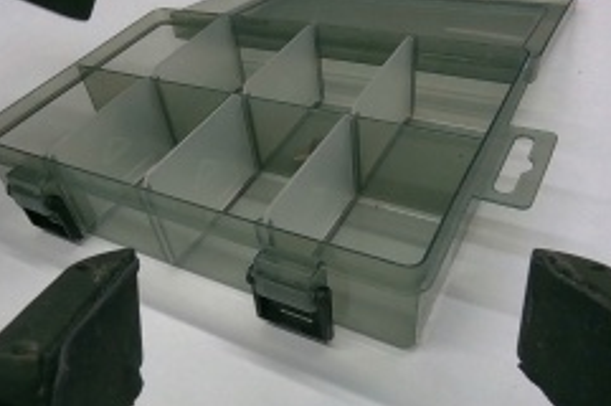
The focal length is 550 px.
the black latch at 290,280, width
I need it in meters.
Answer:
Approx. 0.028 meters
